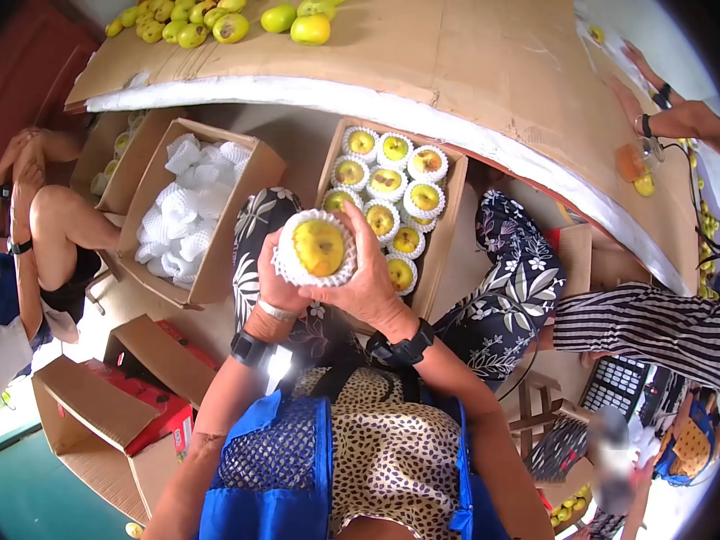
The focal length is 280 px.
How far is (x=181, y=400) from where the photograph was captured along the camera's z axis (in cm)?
48.5

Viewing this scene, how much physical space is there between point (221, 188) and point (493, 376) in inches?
26.60

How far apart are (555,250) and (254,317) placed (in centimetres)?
77.3

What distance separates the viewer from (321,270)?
28.4cm

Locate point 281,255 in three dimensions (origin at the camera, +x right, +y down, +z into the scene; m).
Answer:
(-0.082, -0.015, 0.285)

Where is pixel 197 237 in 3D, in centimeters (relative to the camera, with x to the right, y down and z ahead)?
(-33.6, -7.1, 50.3)

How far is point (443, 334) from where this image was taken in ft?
1.383

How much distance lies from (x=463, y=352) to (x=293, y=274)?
28.8cm

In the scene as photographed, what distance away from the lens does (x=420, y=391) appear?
1.092 ft

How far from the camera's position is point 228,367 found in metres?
0.289

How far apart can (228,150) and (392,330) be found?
559mm

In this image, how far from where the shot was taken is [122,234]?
0.491 meters

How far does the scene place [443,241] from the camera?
1.691 feet

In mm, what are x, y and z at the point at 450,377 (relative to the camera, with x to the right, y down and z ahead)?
(112, 129, 307)

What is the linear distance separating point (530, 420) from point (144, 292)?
130.3 cm

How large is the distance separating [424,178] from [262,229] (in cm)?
32.9

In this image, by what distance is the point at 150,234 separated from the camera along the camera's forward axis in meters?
0.481

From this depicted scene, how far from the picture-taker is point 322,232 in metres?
0.288
